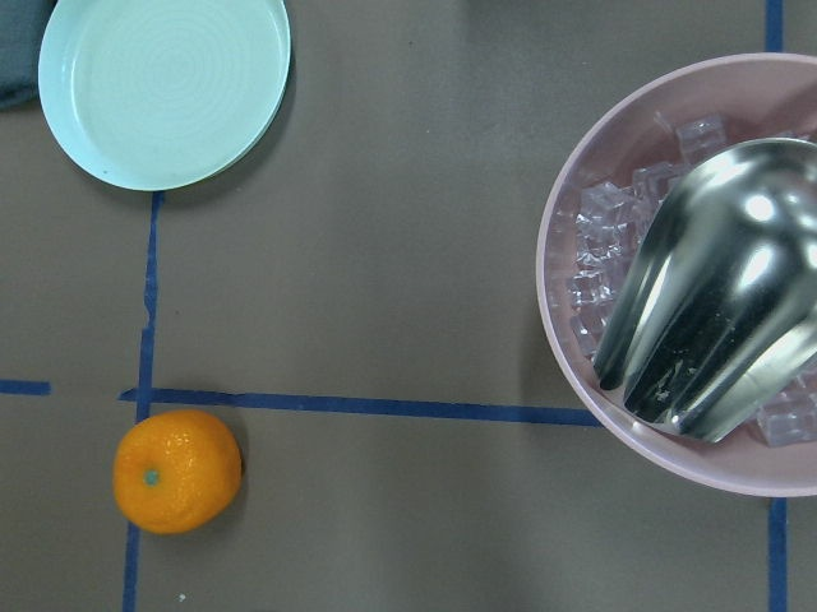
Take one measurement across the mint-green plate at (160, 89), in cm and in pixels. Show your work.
True size ≈ 17.5 cm
Opposite edges: (40, 94), (282, 94)
Apparent size = 282 - 40 = 242 px
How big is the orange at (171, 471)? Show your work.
True size ≈ 7.3 cm
Opposite edges: (114, 471), (240, 471)
Apparent size = 240 - 114 = 126 px
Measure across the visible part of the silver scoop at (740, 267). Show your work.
True size ≈ 14.7 cm
Opposite edges: (671, 432), (795, 140)
Apparent size = sqrt((795 - 671)^2 + (432 - 140)^2) = 317 px
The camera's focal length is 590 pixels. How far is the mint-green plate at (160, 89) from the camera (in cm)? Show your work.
Depth = focal length * true size / apparent size = 590 * 17.5 / 242 = 42.7 cm
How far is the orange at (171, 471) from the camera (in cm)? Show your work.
Depth = focal length * true size / apparent size = 590 * 7.3 / 126 = 34.2 cm
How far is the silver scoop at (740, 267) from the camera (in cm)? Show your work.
Depth = focal length * true size / apparent size = 590 * 14.7 / 317 = 27.4 cm
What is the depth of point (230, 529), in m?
0.39
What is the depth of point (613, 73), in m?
0.38
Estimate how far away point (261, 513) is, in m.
0.39
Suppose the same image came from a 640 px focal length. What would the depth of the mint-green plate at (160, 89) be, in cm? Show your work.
Depth = focal length * true size / apparent size = 640 * 17.5 / 242 = 46.3 cm
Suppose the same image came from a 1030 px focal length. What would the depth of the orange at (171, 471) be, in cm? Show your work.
Depth = focal length * true size / apparent size = 1030 * 7.3 / 126 = 59.7 cm
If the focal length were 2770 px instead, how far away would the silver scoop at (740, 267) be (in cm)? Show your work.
Depth = focal length * true size / apparent size = 2770 * 14.7 / 317 = 128.5 cm
